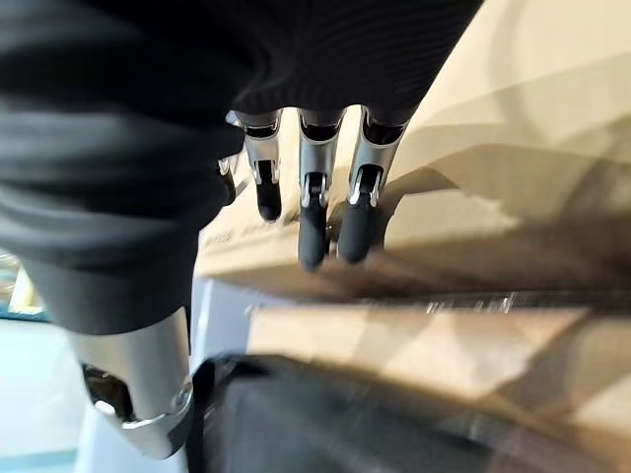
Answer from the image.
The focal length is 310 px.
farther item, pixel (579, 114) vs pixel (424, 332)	Pixel (424, 332).
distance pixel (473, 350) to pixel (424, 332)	2.2 centimeters.
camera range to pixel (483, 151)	11.0 centimeters.
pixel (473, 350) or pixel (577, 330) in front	Pixel (577, 330).
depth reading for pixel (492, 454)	11.6 centimeters.
